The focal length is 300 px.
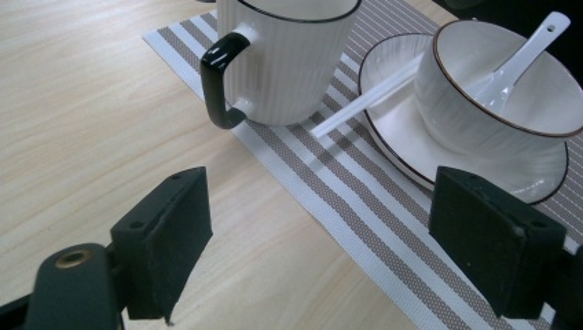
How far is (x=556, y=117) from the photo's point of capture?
8.72 inches

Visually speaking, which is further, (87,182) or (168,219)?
(87,182)

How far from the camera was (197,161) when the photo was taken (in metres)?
0.21

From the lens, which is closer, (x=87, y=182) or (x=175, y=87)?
(x=87, y=182)

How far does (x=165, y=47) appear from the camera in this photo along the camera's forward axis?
26.0cm

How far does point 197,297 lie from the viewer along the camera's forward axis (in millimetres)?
168

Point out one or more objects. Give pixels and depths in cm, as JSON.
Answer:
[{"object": "spoon", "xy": [516, 58], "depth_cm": 23.4}, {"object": "white bowl", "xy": [465, 102], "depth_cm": 18.5}, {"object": "saucer", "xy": [399, 129], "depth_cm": 25.2}, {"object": "mug", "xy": [289, 62], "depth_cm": 17.6}, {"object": "thin white stick", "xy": [365, 103], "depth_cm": 21.7}]

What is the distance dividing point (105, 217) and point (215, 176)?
0.231 ft

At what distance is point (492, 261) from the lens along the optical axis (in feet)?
0.23

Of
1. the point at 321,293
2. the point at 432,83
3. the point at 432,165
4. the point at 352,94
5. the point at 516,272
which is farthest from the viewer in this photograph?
the point at 352,94

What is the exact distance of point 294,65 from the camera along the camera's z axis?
179 millimetres

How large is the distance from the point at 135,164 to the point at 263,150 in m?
0.09

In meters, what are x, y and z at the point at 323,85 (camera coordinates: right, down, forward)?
(0.023, -0.057, 0.215)

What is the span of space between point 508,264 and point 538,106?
23.7 centimetres

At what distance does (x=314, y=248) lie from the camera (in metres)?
0.20

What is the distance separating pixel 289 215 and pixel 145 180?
99 mm

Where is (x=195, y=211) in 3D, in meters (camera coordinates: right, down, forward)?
(-0.027, 0.013, 0.085)

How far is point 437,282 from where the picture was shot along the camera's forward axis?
19.8cm
